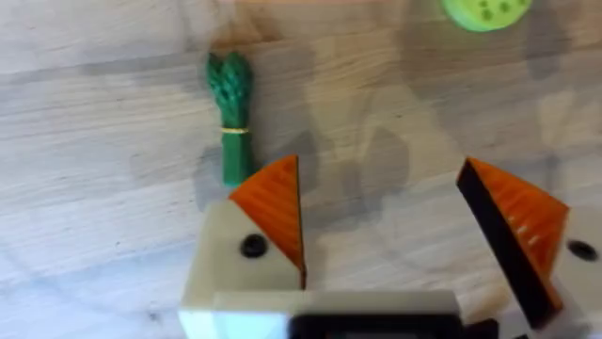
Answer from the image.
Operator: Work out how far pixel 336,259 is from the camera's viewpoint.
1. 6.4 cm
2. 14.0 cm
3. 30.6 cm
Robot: 3
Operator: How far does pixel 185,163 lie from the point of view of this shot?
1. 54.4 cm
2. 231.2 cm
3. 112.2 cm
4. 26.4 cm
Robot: 4
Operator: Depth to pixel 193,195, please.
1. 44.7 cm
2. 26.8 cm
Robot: 2
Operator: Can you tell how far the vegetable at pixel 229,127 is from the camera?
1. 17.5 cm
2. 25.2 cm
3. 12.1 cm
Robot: 2
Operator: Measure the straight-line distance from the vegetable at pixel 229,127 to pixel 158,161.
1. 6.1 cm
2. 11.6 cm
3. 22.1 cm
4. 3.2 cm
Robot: 1
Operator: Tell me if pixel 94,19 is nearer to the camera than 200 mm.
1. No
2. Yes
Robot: 1
